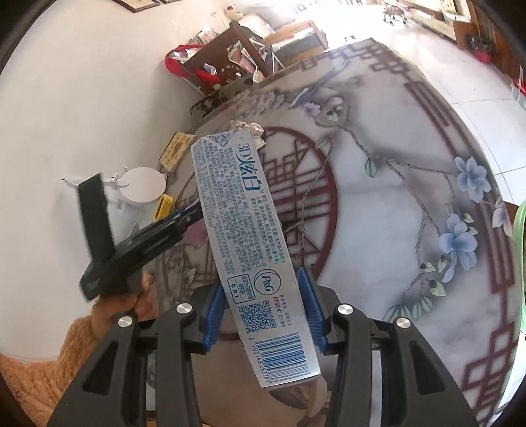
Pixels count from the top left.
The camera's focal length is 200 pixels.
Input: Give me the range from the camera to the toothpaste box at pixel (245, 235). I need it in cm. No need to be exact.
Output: 10 centimeters
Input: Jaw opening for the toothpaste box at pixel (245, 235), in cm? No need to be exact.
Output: 4 centimeters
